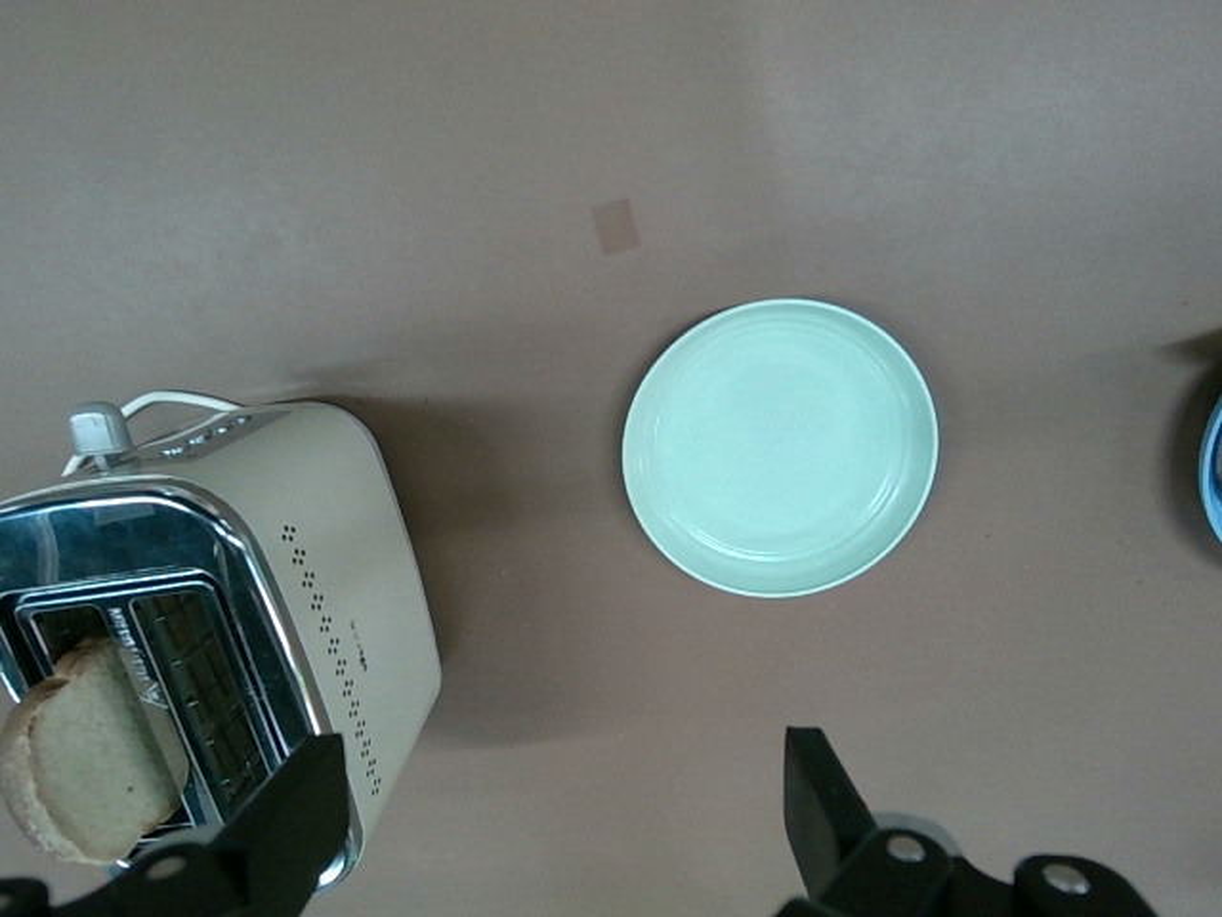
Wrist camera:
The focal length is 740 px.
1. Select right or left: where is the bread slice relative to the mint-green plate at [783, 428] in the photo?
(A) left
(B) right
A
2. To get to the mint-green plate at [783, 428], must the toaster move right or left in the picture?
(A) left
(B) right
B
3. From what you can see, is the mint-green plate at [783, 428] narrow enough to fit between fingers opened to 10 cm?
(A) Yes
(B) No
B
4. Direction in the image for moving the mint-green plate at [783, 428] to the bread slice? Select up or down.
(A) down
(B) up
A
5. Compared to the bread slice, is the toaster down or up on screen?
(A) down
(B) up
B
